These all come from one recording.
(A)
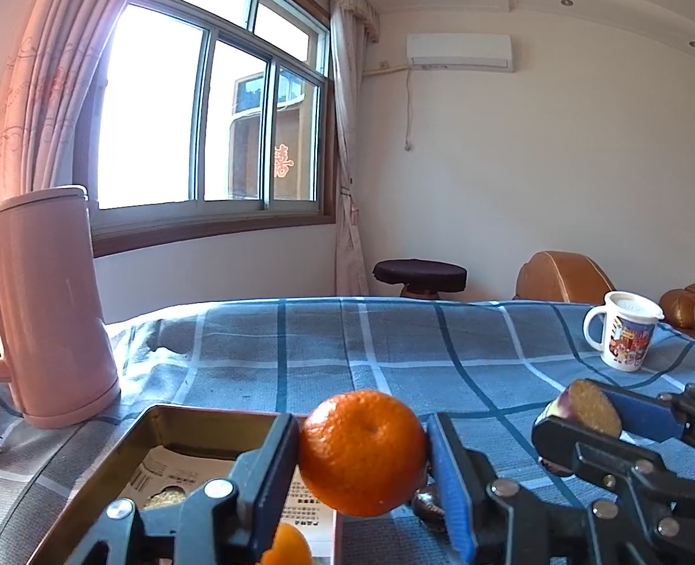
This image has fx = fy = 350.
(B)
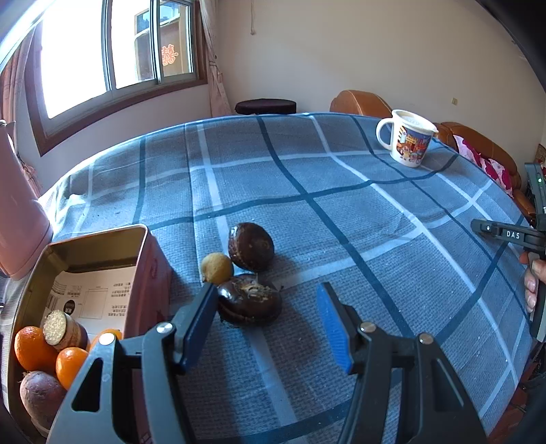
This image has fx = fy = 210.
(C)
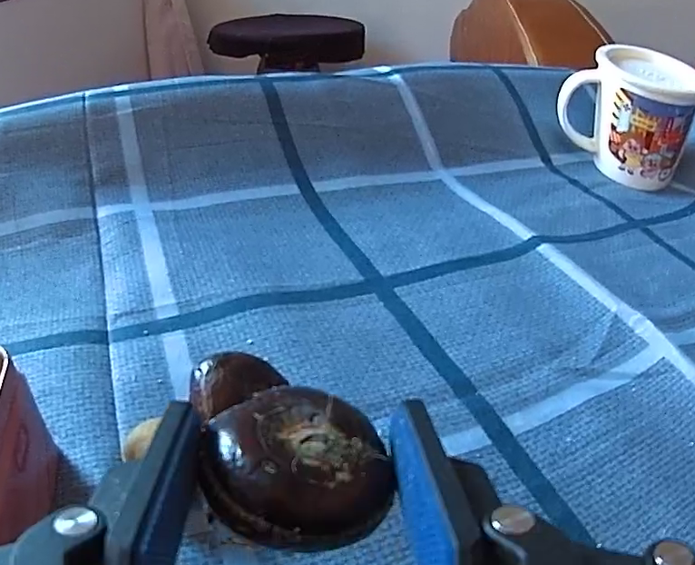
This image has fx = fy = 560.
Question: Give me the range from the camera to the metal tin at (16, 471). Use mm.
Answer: About 137 mm.

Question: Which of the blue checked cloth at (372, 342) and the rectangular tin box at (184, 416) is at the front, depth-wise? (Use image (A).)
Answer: The rectangular tin box.

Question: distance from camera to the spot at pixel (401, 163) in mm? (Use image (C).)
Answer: About 390 mm.

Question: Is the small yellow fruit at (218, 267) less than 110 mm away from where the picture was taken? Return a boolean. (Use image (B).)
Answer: False

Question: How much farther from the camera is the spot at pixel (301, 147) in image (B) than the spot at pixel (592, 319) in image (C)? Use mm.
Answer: 75 mm.

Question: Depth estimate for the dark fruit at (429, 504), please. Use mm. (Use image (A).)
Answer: About 165 mm.

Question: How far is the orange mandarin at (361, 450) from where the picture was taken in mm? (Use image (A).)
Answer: About 99 mm.

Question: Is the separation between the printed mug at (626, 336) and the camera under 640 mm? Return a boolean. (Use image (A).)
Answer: True

